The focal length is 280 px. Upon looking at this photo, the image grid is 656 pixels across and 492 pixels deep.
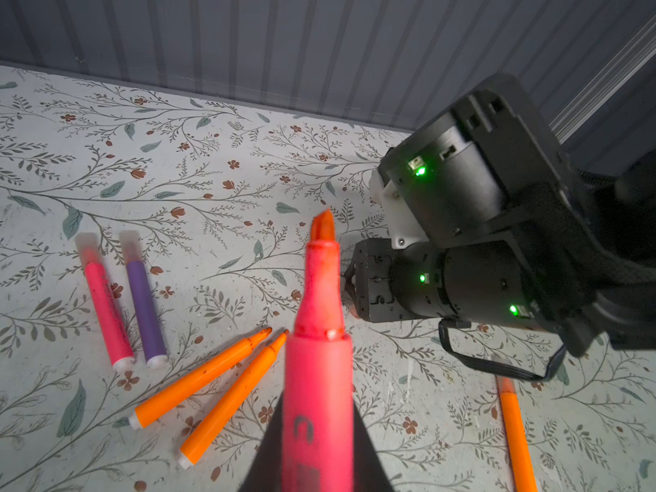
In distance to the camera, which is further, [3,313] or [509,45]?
[509,45]

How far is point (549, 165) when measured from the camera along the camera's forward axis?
12.3 cm

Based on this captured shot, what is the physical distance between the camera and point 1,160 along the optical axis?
0.923 ft

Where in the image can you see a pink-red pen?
(317, 362)

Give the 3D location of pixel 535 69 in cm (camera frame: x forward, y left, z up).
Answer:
(58.6, -42.0, 33.6)

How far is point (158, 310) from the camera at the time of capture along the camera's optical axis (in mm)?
249

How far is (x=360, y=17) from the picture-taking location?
451 mm

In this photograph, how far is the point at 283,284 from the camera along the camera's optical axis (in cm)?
30.5

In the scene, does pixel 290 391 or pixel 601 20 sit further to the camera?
pixel 601 20

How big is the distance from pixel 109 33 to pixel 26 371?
1.457 ft

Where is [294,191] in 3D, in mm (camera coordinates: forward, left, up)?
(392, 48, 72)

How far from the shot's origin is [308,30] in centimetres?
44.8

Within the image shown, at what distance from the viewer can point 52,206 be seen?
272 millimetres

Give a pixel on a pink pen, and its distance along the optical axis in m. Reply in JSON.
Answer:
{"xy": [107, 306], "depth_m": 0.225}

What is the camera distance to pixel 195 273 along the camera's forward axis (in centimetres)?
28.0

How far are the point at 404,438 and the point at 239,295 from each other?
200 millimetres

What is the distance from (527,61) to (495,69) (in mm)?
65

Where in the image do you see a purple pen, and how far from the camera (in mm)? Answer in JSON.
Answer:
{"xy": [143, 298], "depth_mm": 240}

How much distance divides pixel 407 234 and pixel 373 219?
17.5cm

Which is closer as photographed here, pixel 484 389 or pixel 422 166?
pixel 422 166
